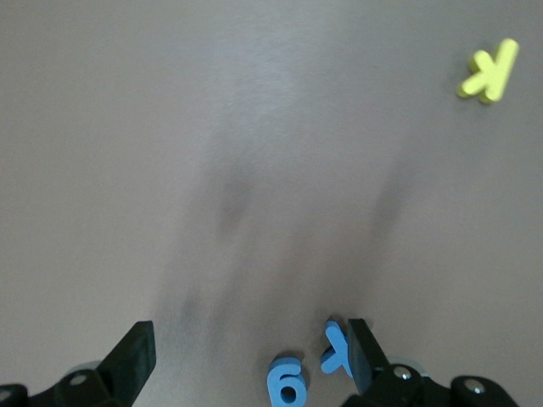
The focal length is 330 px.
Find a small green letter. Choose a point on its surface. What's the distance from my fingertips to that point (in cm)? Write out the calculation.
Where the fingertips would meet: at (252, 324), depth ≈ 16.4 cm
Small green letter: at (487, 82), depth ≈ 17.5 cm
Ahead = object depth − fingertip depth = 17.5 − 16.4 = 1.1 cm
Right of the fingertips ≈ 12.6 cm
Down from the fingertips ≈ -12.6 cm
Total distance = √(ahead² + right² + down²) = √(1.1² + 12.6² + (-12.6)²) = 17.9 cm
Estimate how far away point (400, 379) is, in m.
0.10
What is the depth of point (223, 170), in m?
0.19
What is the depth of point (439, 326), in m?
0.20
